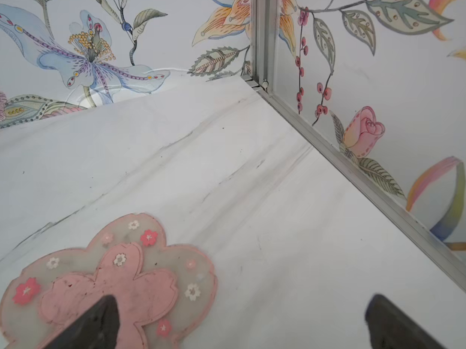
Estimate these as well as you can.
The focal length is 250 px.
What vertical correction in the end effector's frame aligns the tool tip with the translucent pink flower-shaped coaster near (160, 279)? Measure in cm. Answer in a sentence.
For the arm to point straight at the translucent pink flower-shaped coaster near (160, 279), its up/down shift in the gripper frame is 7.2 cm down.

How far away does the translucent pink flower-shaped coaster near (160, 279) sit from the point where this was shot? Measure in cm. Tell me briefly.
Close to 19.2 cm.

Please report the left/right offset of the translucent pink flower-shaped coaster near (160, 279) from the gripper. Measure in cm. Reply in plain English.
5.8 cm left to line up with the translucent pink flower-shaped coaster near (160, 279).

